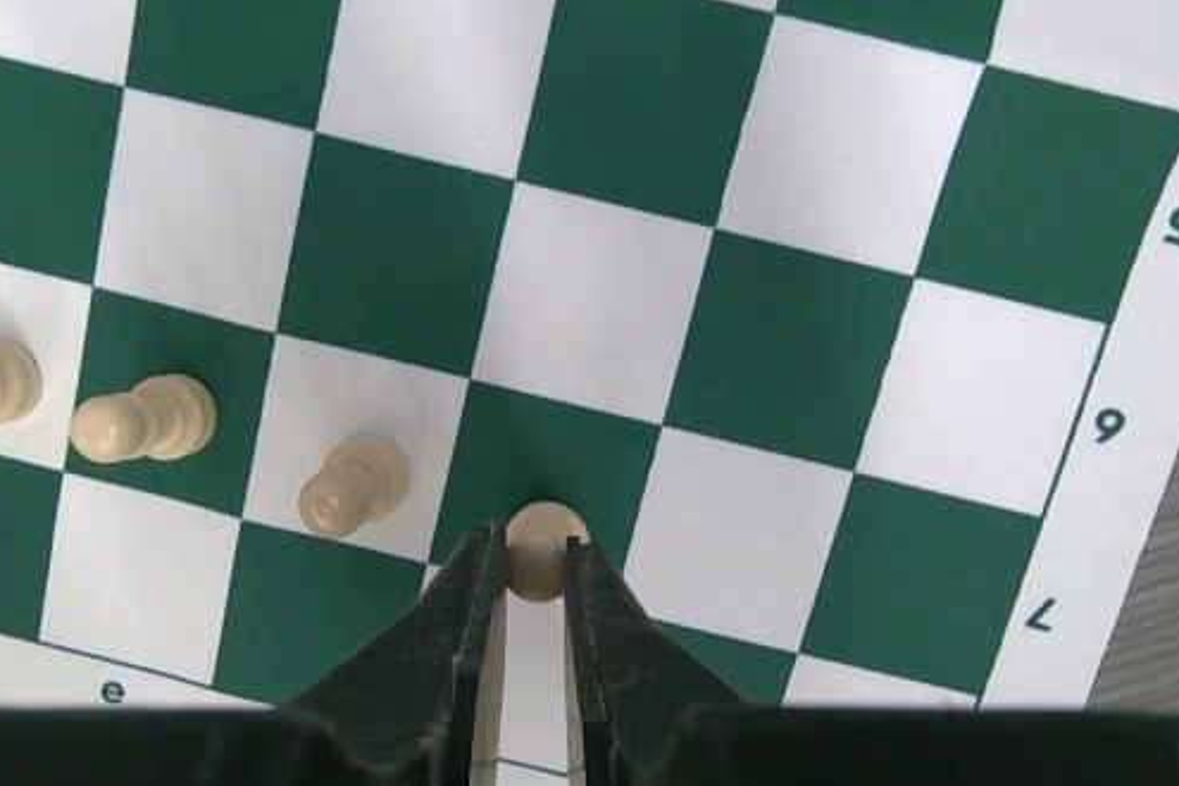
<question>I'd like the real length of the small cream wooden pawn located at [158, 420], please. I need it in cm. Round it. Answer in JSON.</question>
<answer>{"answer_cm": 3}</answer>
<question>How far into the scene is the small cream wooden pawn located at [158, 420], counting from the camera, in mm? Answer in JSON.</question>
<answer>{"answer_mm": 161}</answer>
